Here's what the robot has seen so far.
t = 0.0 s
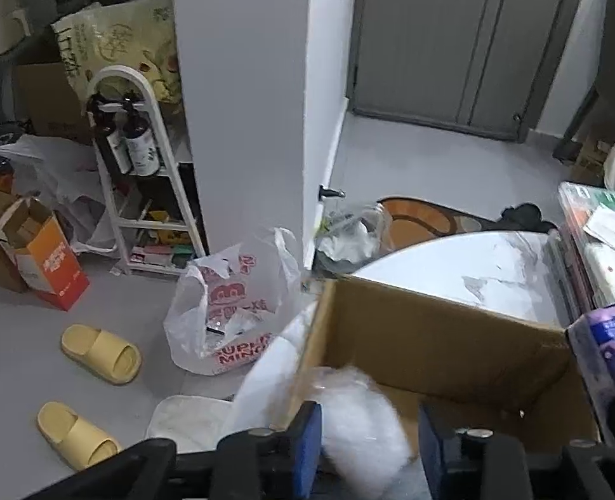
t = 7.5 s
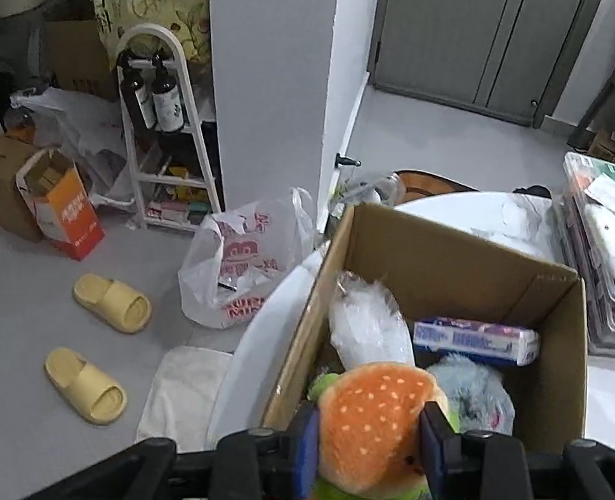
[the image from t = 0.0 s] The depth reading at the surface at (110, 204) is 1107 mm.
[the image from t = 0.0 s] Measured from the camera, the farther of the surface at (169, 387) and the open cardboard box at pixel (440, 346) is the surface at (169, 387).
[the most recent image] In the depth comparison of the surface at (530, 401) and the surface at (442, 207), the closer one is the surface at (530, 401).
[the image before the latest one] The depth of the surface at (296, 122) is 911 mm.
